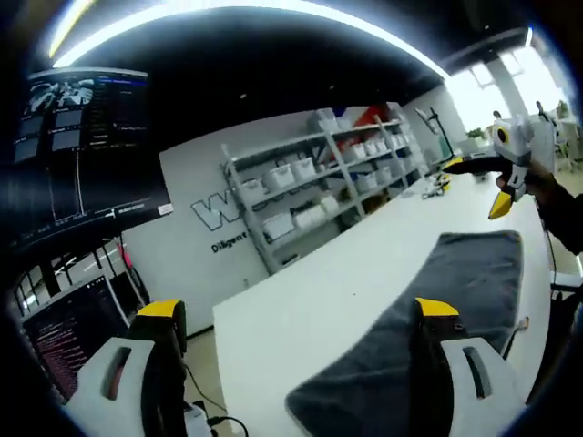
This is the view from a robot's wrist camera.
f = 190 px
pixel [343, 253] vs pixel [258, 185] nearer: pixel [343, 253]
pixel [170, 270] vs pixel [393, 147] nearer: pixel [170, 270]
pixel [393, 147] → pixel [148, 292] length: 15.7 ft
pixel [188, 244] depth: 7.4 ft
